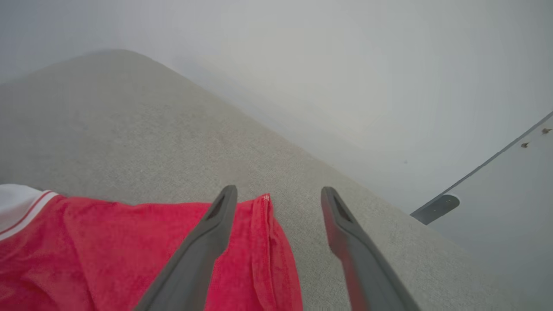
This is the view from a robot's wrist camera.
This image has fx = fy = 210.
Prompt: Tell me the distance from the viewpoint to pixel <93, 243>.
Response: 0.219 m

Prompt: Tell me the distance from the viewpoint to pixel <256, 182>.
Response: 0.312 m

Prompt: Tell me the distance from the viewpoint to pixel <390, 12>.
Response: 0.322 m

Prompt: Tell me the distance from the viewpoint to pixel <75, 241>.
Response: 0.216 m

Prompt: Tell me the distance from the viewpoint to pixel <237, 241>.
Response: 0.253 m

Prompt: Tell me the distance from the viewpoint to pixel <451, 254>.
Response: 0.284 m

